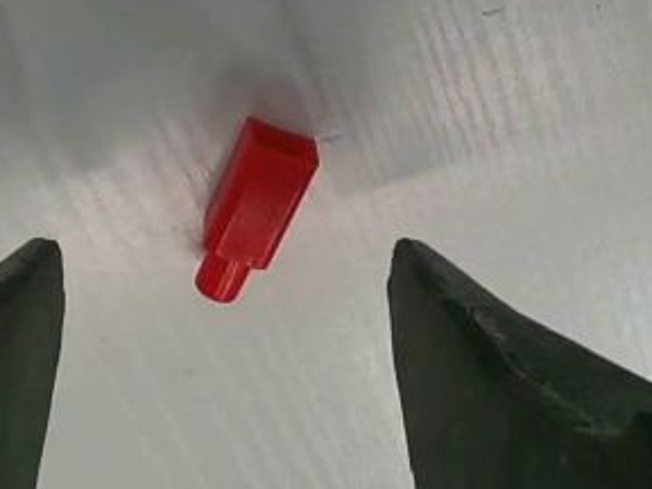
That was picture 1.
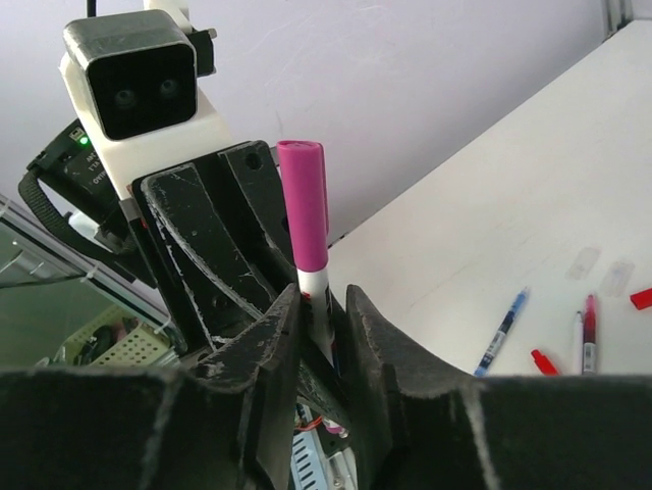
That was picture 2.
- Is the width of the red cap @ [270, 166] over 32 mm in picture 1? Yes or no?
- no
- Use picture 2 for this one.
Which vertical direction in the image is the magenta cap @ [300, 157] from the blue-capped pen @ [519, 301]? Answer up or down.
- up
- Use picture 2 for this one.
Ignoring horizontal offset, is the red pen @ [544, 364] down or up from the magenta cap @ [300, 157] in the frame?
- down
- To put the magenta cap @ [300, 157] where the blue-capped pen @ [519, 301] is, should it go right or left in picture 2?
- right
